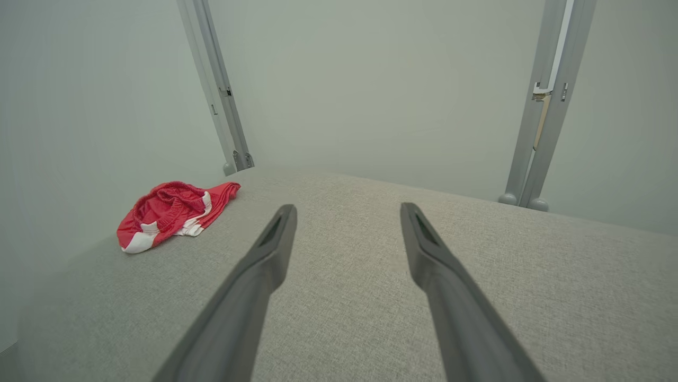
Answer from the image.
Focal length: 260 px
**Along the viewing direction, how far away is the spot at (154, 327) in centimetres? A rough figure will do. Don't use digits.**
twenty-seven centimetres

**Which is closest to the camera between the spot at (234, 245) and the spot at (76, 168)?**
the spot at (234, 245)

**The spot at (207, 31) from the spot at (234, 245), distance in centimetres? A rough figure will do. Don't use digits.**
eighty-six centimetres

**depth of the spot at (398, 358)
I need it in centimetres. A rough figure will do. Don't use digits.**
twenty-one centimetres

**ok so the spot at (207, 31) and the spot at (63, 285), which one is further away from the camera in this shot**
the spot at (207, 31)

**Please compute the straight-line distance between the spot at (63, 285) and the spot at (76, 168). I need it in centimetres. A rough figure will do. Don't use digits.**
forty-three centimetres

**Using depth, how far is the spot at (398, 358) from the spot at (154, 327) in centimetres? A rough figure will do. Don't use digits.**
twenty-five centimetres

